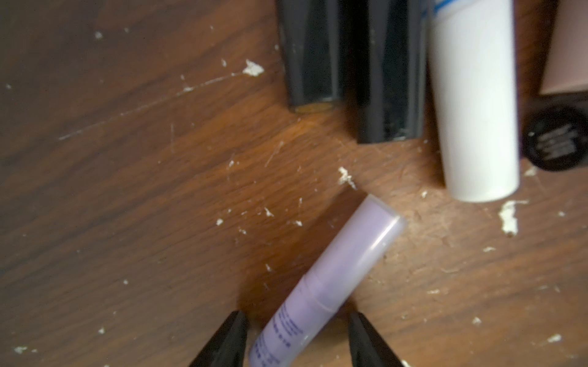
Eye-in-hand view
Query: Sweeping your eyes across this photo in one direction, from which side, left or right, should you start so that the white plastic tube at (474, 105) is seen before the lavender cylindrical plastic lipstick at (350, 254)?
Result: right
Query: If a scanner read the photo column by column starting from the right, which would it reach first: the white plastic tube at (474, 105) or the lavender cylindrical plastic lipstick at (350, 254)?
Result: the white plastic tube
